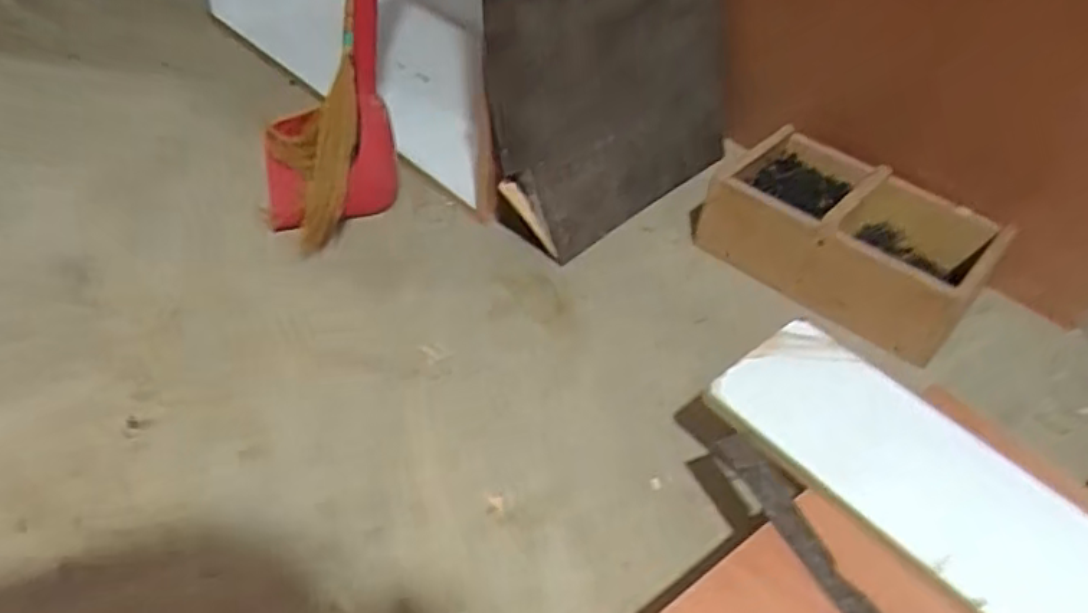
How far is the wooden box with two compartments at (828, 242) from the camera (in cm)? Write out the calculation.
Edge pixels: (713, 175), (971, 304)
Physical span ≈ 38.6 cm
Span in pixels = √((971 - 713)² + (304 - 175)²) = 288 px
Focal length ≈ 810 px
Depth = focal length · physical span / span in pixels = 810 · 38.6 / 288 = 108.6 cm
